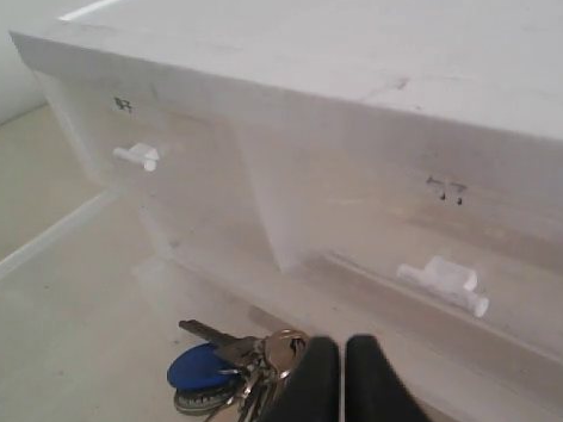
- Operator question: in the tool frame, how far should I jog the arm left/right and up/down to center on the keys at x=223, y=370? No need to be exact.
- 6 cm to the left and 9 cm down
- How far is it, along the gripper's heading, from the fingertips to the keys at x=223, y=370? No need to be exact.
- 14 cm
